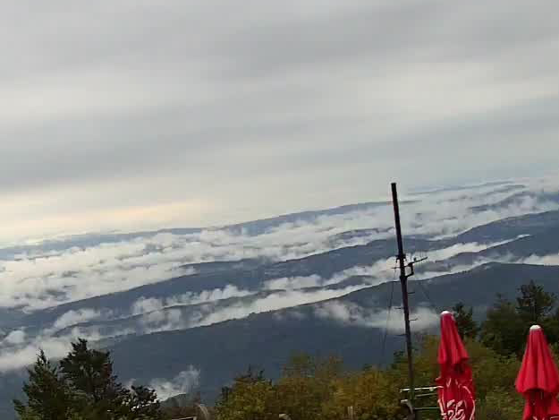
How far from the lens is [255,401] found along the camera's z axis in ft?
83.5

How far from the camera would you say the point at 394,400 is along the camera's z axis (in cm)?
2405

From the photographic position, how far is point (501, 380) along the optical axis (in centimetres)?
2969

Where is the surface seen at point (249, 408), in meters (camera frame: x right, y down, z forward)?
(-0.89, 5.78, 25.10)

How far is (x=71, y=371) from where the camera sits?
5218 cm

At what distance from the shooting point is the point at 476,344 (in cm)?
3281

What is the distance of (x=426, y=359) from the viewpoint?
31.1 m

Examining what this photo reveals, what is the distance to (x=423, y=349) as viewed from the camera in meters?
33.6

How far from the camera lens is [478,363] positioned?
3064cm

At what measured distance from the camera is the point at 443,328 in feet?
39.1
